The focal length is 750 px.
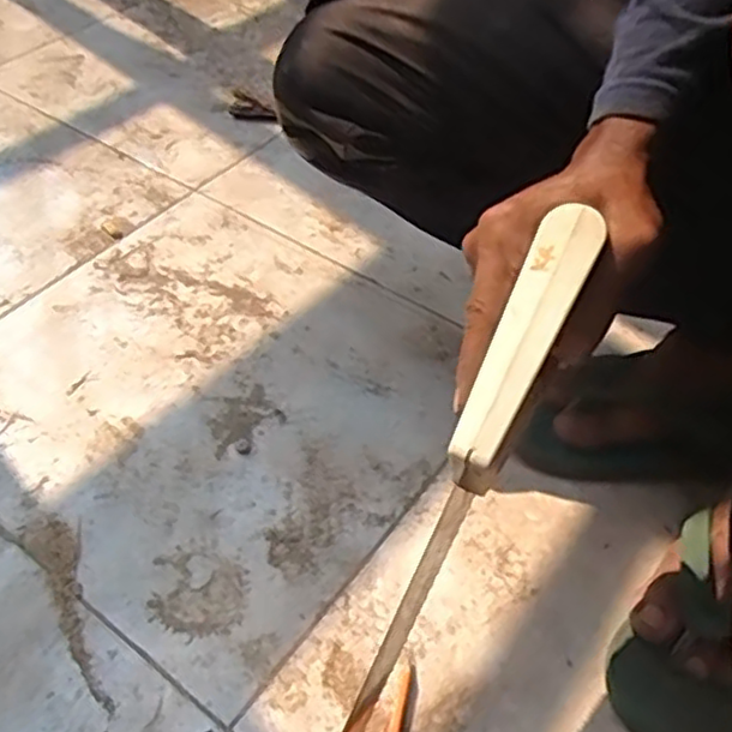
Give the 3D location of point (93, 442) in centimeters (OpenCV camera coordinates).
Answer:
(-21.8, 6.1, 57.7)

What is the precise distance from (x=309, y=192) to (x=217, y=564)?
17.83 inches

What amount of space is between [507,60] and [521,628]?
0.371 m

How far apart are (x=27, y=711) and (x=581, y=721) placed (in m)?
0.343

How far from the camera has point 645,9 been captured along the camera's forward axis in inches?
15.64

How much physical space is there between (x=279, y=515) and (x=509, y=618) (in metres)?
0.174

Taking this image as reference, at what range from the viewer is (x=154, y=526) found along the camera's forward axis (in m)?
0.535

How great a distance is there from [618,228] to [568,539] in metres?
0.291

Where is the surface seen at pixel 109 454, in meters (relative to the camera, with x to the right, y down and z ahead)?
(-0.202, 0.070, 0.571)

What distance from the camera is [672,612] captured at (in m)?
0.503

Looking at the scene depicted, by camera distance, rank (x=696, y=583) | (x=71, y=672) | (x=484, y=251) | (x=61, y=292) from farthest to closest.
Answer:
(x=61, y=292) → (x=696, y=583) → (x=71, y=672) → (x=484, y=251)

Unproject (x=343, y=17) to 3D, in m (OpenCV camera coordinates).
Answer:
(-0.017, -0.236, 0.517)

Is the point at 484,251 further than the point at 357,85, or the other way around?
the point at 357,85

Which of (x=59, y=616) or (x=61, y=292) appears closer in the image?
(x=59, y=616)

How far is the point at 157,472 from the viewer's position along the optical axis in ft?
1.854

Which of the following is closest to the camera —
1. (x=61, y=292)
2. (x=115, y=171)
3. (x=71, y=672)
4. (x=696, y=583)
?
(x=71, y=672)

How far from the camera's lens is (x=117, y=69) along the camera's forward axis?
980mm

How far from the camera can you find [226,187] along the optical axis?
82.6 cm

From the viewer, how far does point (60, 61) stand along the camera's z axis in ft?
3.212

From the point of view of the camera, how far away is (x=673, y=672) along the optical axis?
1.645ft

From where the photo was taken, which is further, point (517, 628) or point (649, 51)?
point (517, 628)

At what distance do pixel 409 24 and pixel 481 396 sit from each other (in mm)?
299

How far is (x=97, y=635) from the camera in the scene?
1.562 feet
